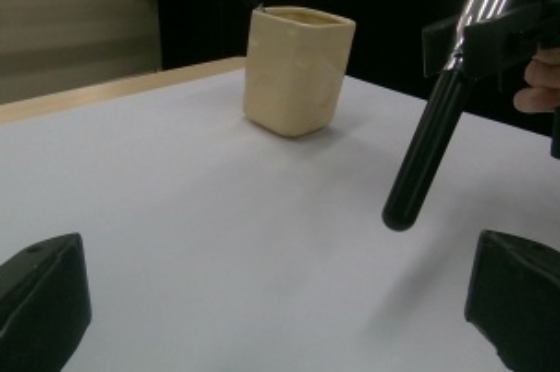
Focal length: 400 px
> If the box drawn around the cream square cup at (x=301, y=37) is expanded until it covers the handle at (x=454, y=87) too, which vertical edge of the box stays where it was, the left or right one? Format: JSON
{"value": "left"}
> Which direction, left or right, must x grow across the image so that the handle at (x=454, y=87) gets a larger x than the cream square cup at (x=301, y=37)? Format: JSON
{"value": "right"}
